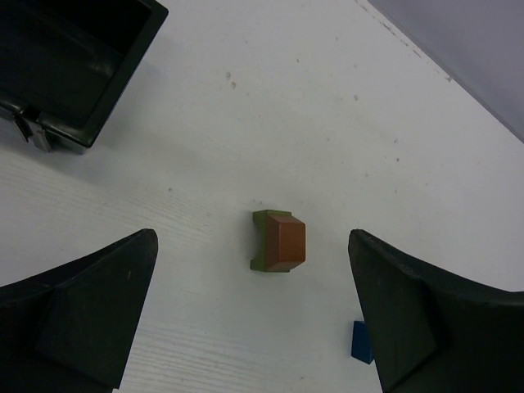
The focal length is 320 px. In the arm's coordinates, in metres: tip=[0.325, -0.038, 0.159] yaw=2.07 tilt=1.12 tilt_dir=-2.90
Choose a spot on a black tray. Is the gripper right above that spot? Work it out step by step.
Black tray: at (71, 55)
Spot straight below the gripper: (171, 259)
Error right in the image ~ -0.097 m
Error up in the image ~ 0.166 m
Image right, in the arm's axes = (cos(yaw), sin(yaw)) = (cos(2.07), sin(2.07)) = (-0.479, 0.878)
Image up, in the arm's axes = (-sin(yaw), cos(yaw)) = (-0.878, -0.479)
Move = error right * image right + error up * image up = -0.097 * (-0.479, 0.878) + 0.166 * (-0.878, -0.479) = (-0.099, -0.165) m
Target = tip + move = (0.325, -0.038) + (-0.099, -0.165) = (0.226, -0.203) m
Distance to move = sqrt((-0.099)**2 + (-0.165)**2) = 0.192 m
Lined up (within 0.02 m)? 0.192 >= 0.02, so no
